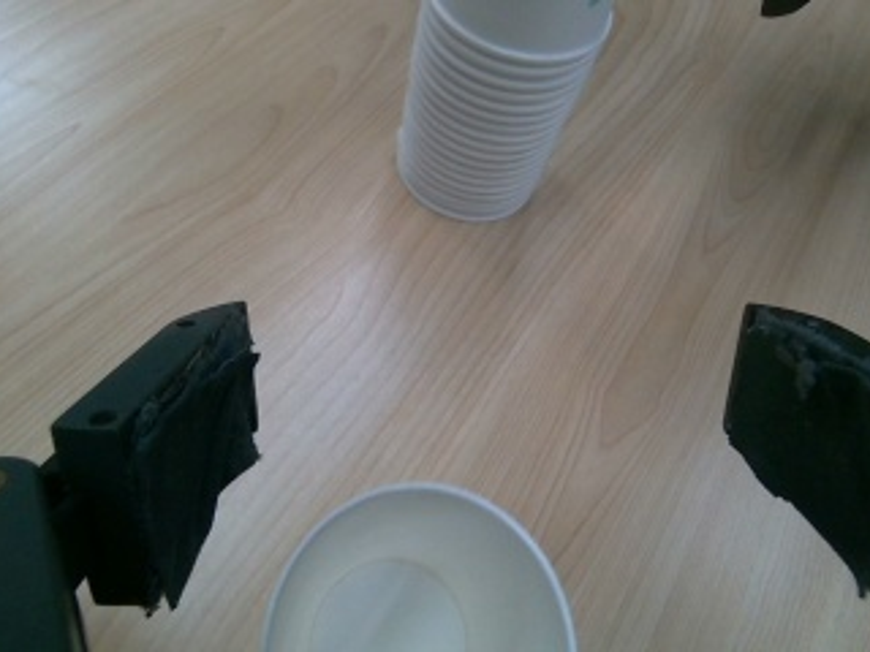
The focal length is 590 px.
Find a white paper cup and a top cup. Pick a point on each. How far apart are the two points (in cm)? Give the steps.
White paper cup: at (417, 577), depth ~ 21.0 cm
Top cup: at (542, 33), depth ~ 20.1 cm
Difference across the image ~ 19.4 cm
Depth difference = 21.0 - 20.1 = 0.9 cm
Distance = sqrt(difference across the image**2 + depth difference**2) = sqrt(19.4**2 + 0.9**2) = 19.4 cm
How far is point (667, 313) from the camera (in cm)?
28.2
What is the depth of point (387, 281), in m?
0.265
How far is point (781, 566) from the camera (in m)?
0.234
